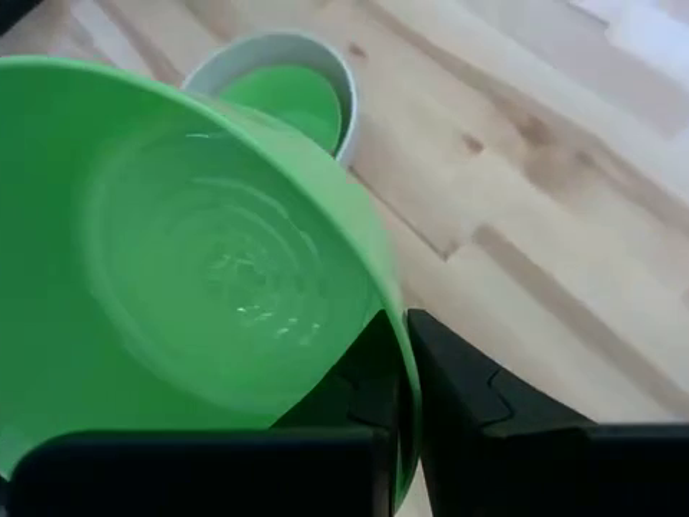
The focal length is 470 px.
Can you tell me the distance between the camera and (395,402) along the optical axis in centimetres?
6.5

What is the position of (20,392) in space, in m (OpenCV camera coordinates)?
(-0.090, 0.037, 0.134)

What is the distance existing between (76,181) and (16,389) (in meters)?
0.060

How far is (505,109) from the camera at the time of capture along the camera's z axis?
0.366 metres

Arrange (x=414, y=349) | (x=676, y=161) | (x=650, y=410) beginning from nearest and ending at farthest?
(x=414, y=349) < (x=650, y=410) < (x=676, y=161)

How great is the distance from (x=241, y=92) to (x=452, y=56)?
7.06 inches

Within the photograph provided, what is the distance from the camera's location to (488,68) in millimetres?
381

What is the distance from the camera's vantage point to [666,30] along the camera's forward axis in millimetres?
349

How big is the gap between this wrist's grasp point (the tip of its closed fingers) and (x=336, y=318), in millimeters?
32

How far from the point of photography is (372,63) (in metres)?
0.414

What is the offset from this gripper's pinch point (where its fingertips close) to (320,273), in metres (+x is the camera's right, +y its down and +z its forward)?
(-0.023, -0.014, 0.023)

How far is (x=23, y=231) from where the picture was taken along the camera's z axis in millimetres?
132

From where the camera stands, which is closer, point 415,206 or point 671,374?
point 671,374

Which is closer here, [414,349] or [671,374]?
[414,349]

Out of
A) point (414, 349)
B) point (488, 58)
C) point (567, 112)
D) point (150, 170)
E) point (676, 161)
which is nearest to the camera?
point (414, 349)

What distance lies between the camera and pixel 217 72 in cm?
36.5

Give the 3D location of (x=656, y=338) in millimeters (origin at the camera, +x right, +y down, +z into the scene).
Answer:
(201, 51, 289)

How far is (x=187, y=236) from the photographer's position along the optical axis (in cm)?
13.7

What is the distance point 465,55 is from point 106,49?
384mm

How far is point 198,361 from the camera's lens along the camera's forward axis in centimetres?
14.9

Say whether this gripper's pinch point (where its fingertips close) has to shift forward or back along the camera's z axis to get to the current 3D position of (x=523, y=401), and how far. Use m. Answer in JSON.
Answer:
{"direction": "back", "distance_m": 0.045}

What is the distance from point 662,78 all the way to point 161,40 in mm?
468

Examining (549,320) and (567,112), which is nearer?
(549,320)

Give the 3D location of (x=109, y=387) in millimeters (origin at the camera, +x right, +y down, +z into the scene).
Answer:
(-71, 39, 145)

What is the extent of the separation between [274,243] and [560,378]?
245 mm

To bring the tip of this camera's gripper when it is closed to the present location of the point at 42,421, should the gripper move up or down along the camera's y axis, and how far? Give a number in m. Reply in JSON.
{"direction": "down", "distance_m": 0.028}

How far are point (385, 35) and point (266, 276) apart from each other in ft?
1.170
